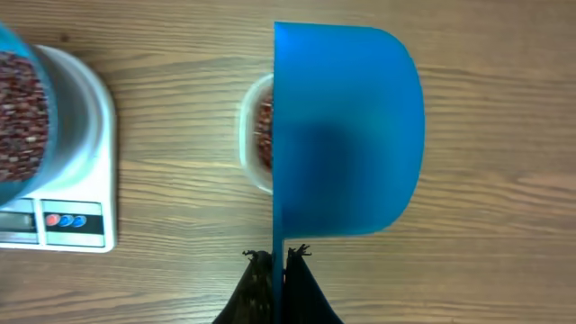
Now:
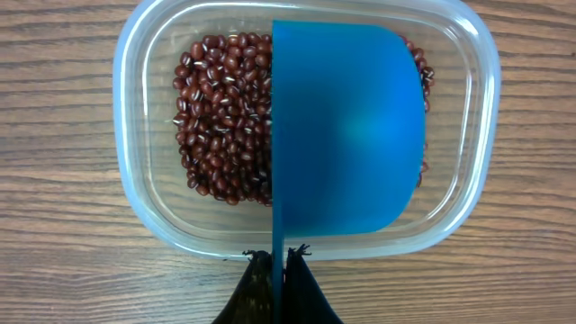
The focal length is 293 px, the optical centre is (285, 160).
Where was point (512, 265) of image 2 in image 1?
[460, 232]
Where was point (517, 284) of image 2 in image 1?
[466, 246]
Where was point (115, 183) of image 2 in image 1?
[216, 169]
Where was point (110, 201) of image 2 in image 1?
[212, 179]
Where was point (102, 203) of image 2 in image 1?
[207, 180]
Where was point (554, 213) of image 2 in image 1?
[486, 197]
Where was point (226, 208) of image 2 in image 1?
hidden
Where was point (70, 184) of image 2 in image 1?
[192, 169]
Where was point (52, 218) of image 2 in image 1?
[180, 188]
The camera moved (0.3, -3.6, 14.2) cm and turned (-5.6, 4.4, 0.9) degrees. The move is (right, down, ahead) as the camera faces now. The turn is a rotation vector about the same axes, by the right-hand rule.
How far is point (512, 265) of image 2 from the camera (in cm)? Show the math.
Same point in image 1: (460, 232)
Lens distortion: small
Without the rotation = (460, 232) rotated by (5.6, -4.4, -0.9) degrees = (429, 198)
Shift in x = 429 - 512 = -83 px
Pixels from centre = 429 - 285 = 144 px
Depth = (focal length * move right - pixels from centre * move ahead) / shift = (293 * 0.3 - 144 * 14.2) / (-83) = (87.9 - 2044.8) / (-83) = -1956.9 / (-83) = 23.6 cm
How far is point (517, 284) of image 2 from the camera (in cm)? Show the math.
Same point in image 1: (466, 246)
Lens distortion: small
Without the rotation = (466, 246) rotated by (5.6, -4.4, -0.9) degrees = (434, 210)
Shift in x = 434 - 517 = -83 px
Pixels from centre = 434 - 285 = 149 px
Depth = (focal length * move right - pixels from centre * move ahead) / shift = (293 * 0.3 - 149 * 14.2) / (-83) = (87.9 - 2115.8) / (-83) = -2027.9 / (-83) = 24.4 cm
